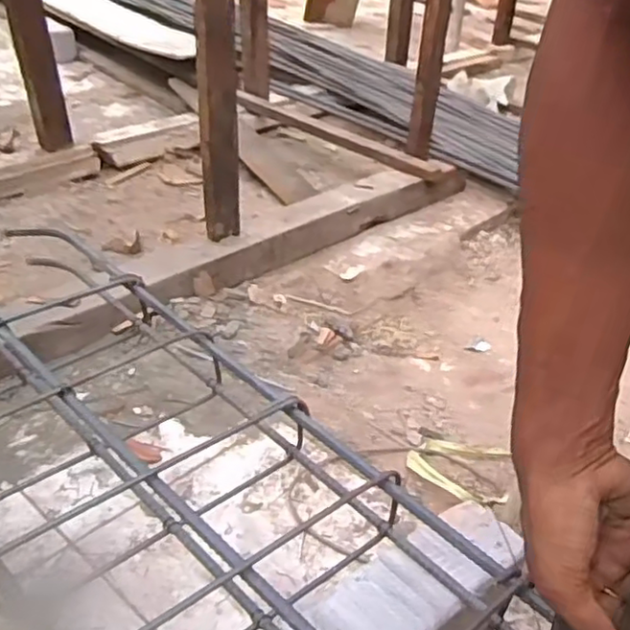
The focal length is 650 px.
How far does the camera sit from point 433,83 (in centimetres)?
173.6

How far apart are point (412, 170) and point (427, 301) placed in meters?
0.411

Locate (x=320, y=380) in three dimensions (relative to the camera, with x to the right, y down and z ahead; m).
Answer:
(0.017, 0.140, 1.282)

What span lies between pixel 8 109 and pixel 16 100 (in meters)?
0.076

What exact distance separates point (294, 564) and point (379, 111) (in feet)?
5.419

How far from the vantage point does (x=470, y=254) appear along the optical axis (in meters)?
1.649

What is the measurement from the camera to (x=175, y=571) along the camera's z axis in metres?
0.824

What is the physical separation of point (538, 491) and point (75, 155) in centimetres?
169.3

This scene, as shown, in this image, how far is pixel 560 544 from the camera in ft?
1.015

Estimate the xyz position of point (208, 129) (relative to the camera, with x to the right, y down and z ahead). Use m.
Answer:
(-0.185, -0.317, 1.309)

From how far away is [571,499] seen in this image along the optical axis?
320 mm

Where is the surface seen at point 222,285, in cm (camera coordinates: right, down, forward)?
(-18.0, -4.3, 139.0)

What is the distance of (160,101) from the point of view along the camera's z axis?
223.4 centimetres

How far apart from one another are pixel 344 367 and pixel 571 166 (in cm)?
103.3

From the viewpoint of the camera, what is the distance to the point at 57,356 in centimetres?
113.3

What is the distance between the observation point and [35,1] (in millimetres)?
1664

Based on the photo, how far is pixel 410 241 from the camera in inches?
64.02
